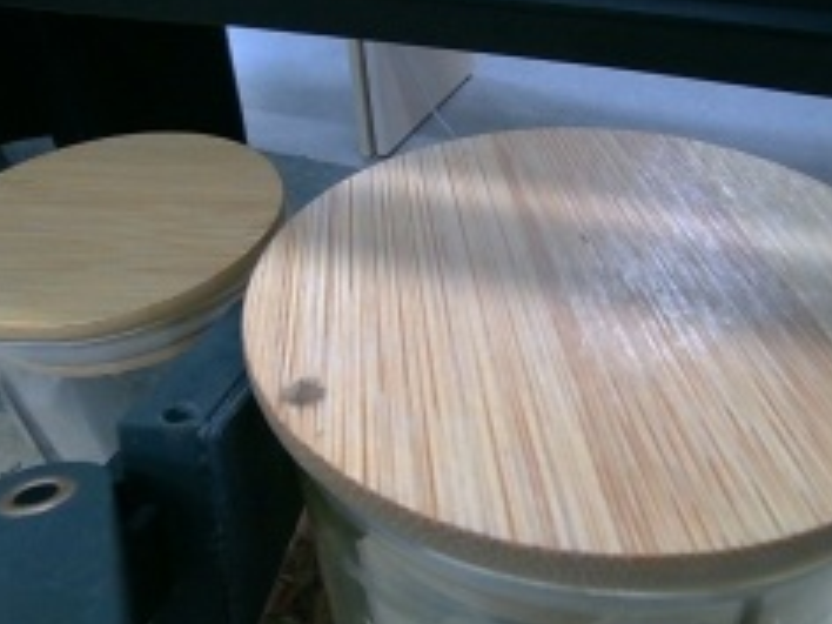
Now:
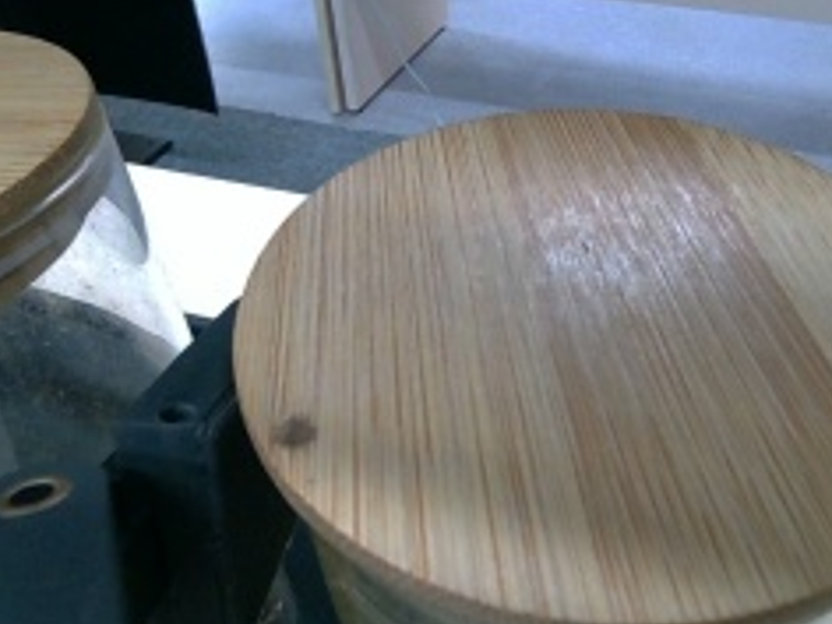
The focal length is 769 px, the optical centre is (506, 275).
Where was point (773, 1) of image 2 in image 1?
hidden
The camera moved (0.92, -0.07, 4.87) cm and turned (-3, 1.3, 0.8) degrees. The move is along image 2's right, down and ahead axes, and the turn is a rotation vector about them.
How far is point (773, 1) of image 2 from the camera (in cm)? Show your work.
In image 1: hidden, so can't triangulate
Depth by eye ~ 133.9 cm
